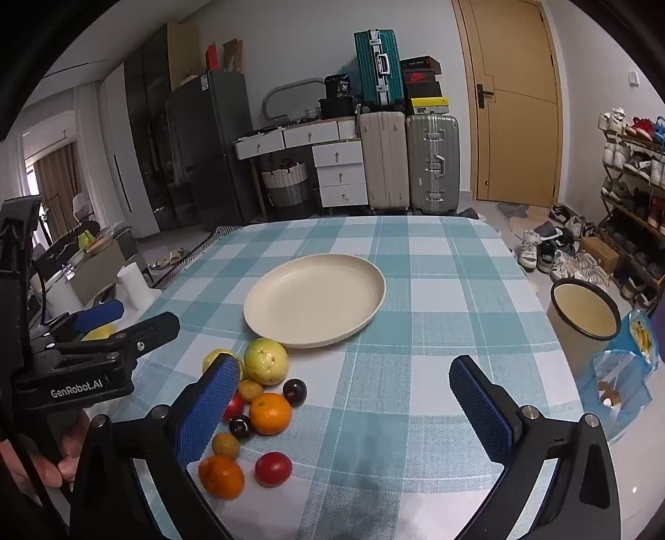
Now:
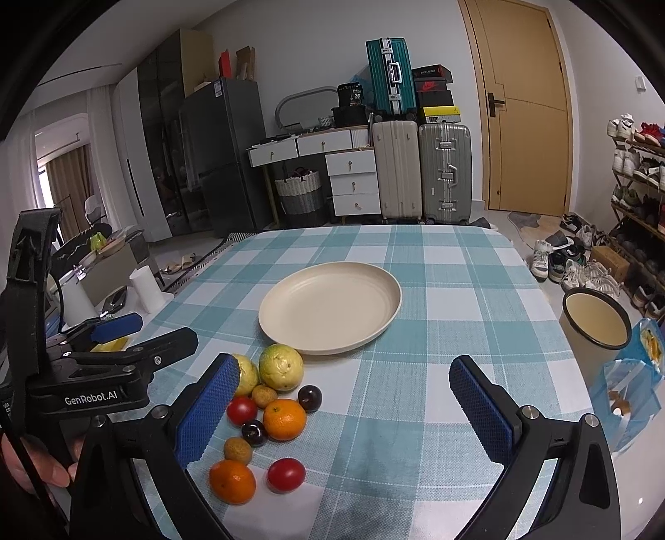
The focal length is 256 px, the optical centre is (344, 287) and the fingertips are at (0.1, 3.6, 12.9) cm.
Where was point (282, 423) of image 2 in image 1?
[268, 417]
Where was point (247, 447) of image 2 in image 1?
[234, 442]
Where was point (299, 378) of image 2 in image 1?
[284, 372]
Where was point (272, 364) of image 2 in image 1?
[256, 359]
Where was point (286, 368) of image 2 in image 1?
[270, 362]
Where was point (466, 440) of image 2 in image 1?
[452, 431]
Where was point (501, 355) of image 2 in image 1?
[486, 346]
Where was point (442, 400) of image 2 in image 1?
[426, 392]
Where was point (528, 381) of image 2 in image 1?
[514, 373]
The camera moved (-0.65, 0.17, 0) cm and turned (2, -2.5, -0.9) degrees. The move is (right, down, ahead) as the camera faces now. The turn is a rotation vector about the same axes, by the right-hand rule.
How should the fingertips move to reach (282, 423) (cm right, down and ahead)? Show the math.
Same point in image 1: (268, 417)
Lens distortion: too large to triangulate
Depth ≈ 19.5 cm
Right of the camera ≈ -5.4 cm
Down from the camera ≈ 11.8 cm
Offset = (right, down, depth) - fingertips = (-5.4, 11.8, 19.5) - (0.1, 3.6, 12.9) = (-5.5, 8.2, 6.6) cm
Would closing now pinch that exact spot? no
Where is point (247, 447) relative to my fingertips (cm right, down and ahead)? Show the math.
Same point in image 1: (234, 442)
Lens distortion: too large to triangulate
Depth ≈ 18.3 cm
Right of the camera ≈ -8.6 cm
Down from the camera ≈ 14.3 cm
Offset = (right, down, depth) - fingertips = (-8.6, 14.3, 18.3) - (0.1, 3.6, 12.9) = (-8.7, 10.7, 5.4) cm
Would closing now pinch that exact spot? no
